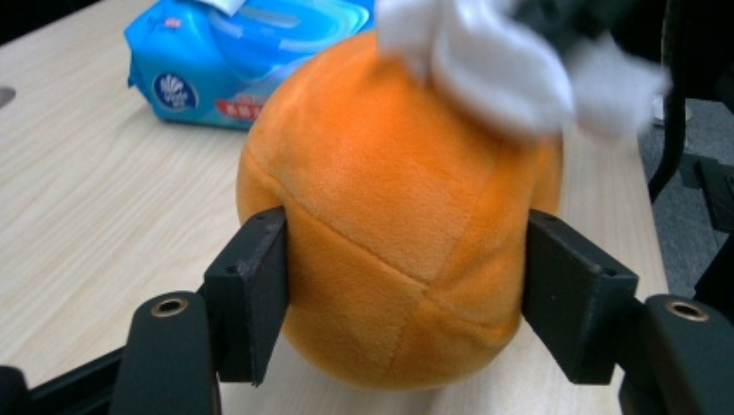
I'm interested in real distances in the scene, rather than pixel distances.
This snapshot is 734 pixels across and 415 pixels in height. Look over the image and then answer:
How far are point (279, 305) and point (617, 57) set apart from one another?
95mm

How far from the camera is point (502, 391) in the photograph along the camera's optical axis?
158 millimetres

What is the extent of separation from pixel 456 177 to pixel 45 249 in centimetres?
24.5

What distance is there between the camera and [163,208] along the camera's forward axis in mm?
232

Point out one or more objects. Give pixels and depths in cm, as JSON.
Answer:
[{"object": "ball", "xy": [390, 199], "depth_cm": 7.6}, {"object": "wipe", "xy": [502, 70], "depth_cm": 6.5}]

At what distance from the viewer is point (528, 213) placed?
0.087 m

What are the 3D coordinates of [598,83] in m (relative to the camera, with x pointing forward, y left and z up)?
(0.086, -0.053, 0.029)

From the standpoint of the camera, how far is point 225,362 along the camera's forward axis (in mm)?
71

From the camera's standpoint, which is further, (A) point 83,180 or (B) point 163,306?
(A) point 83,180

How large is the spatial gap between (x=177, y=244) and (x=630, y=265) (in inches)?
9.79

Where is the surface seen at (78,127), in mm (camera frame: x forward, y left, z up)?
(291, 225, 63)

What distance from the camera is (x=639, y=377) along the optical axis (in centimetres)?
6.6

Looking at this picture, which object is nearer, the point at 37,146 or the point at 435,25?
the point at 435,25

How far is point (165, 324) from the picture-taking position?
2.38 inches

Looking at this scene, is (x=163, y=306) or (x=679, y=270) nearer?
(x=163, y=306)

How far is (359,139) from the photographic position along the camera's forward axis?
0.254 feet

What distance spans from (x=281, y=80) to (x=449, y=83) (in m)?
0.192

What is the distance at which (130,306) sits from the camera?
0.615 ft
